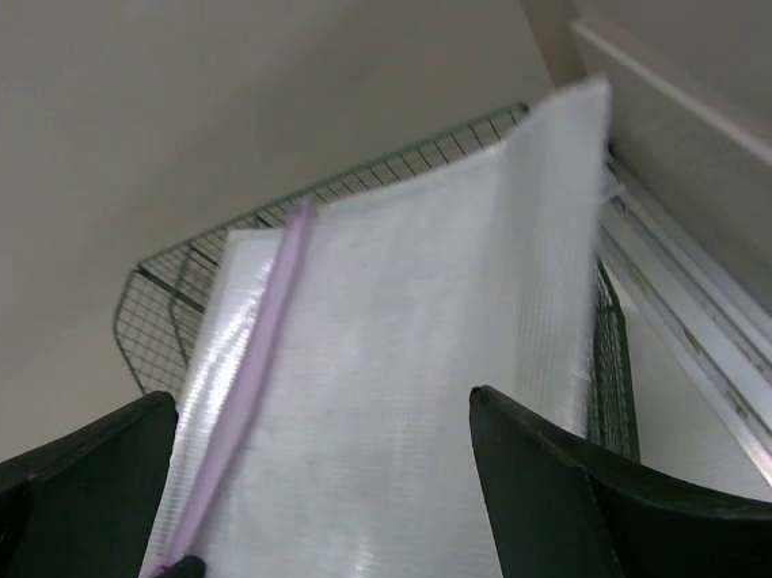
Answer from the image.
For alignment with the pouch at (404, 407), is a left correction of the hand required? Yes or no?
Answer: No.
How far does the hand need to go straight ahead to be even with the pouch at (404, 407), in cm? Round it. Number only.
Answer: 6
